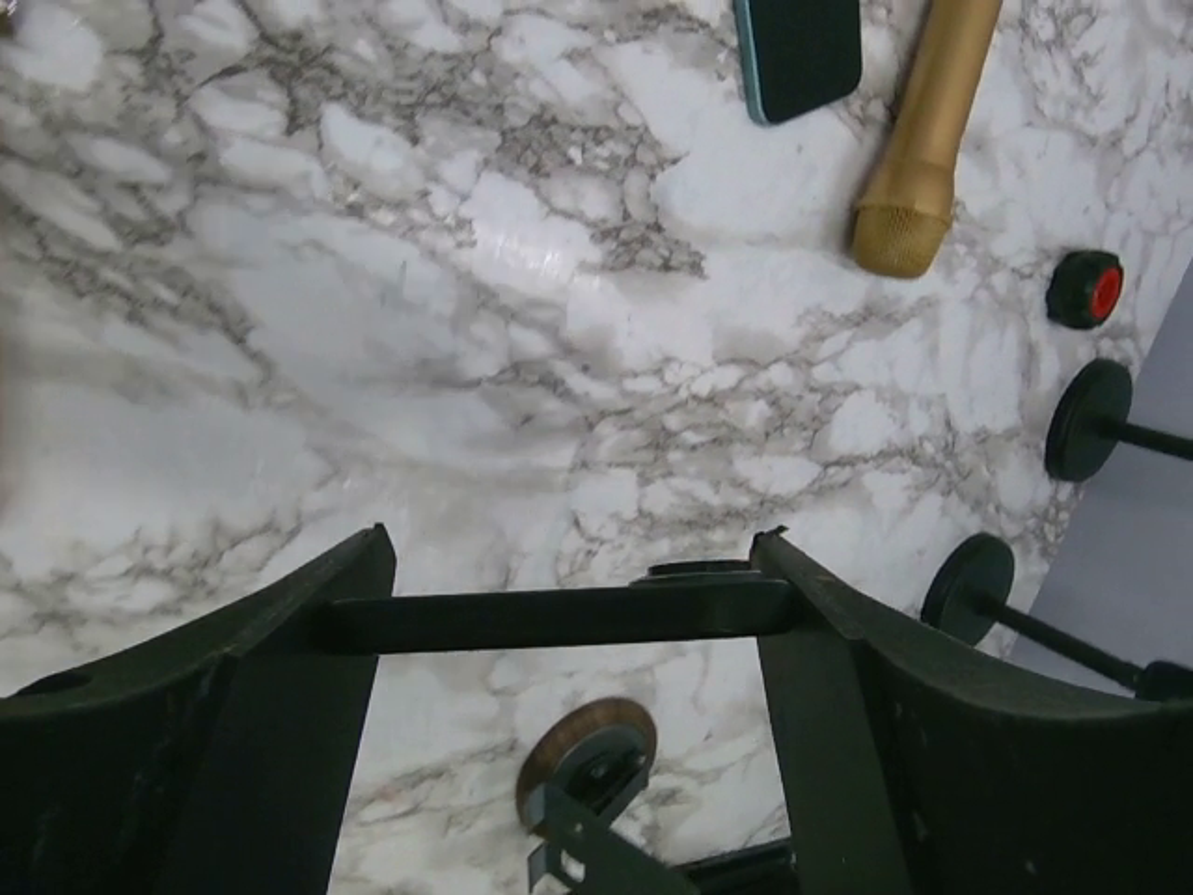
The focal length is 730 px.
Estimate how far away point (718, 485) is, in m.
0.41
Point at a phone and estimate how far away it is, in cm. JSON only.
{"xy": [802, 45], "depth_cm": 33.3}
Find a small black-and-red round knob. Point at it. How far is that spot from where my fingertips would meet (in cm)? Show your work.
Where the fingertips would meet: pixel (570, 548), depth ≈ 14.9 cm
Small black-and-red round knob: pixel (1087, 280), depth ≈ 51.9 cm
Ahead = object depth - fingertip depth = 51.9 - 14.9 = 37.0 cm
Right of the fingertips ≈ 35.6 cm
Down from the fingertips ≈ -14.5 cm
Distance = sqrt(ahead^2 + right^2 + down^2) = sqrt(37.0^2 + 35.6^2 + (-14.5)^2) = 53.4 cm
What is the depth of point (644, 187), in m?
0.32
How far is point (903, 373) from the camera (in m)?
0.47
